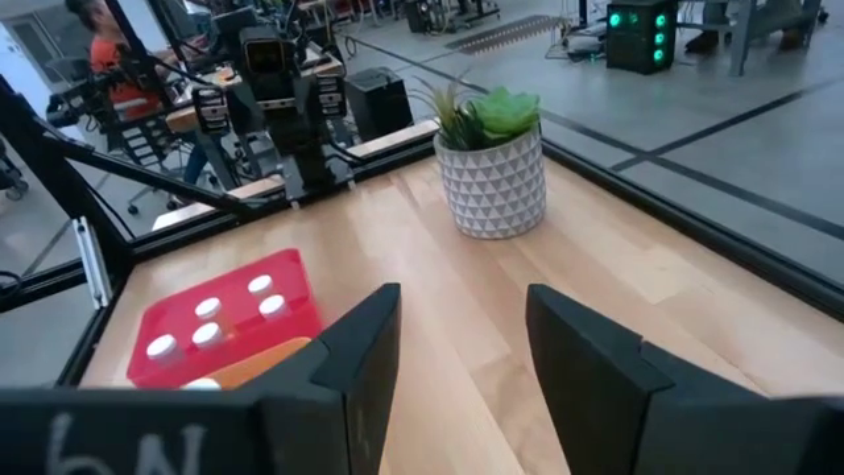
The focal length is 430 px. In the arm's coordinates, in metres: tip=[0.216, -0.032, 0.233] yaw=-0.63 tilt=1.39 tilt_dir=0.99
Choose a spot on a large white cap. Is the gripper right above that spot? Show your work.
Large white cap: at (162, 347)
Spot straight below the gripper: below the image
Gap right in the image ≈ -0.321 m
Gap up in the image ≈ 0.216 m
Image right, in the arm's axes = (cos(yaw), sin(yaw)) = (cos(-0.63), sin(-0.63)) = (0.808, -0.589)
Image up, in the arm's axes = (-sin(yaw), cos(yaw)) = (0.589, 0.808)
Move = gap right × image right + gap up × image up = -0.321 × (0.808, -0.589) + 0.216 × (0.589, 0.808) = (-0.132, 0.364) m
New position = tip + move = (0.216, -0.032) + (-0.132, 0.364) = (0.084, 0.332) m
Distance to move = √((-0.132)² + 0.364²) = 0.387 m
Lined up (within 0.02 m)? 0.387 ≥ 0.02, so no
